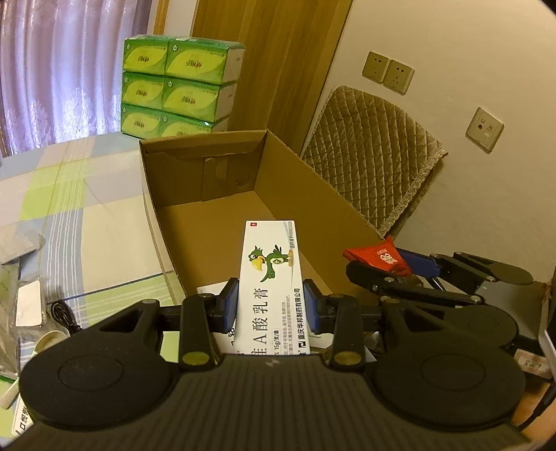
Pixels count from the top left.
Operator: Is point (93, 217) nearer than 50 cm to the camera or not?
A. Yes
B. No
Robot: A
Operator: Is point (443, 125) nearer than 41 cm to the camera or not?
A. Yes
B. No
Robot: B
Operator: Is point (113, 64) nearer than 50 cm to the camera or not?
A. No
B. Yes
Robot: A
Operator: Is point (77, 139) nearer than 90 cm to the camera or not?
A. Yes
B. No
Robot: A
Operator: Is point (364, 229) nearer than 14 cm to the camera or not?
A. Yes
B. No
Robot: B
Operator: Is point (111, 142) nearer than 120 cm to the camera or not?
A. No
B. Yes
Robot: B
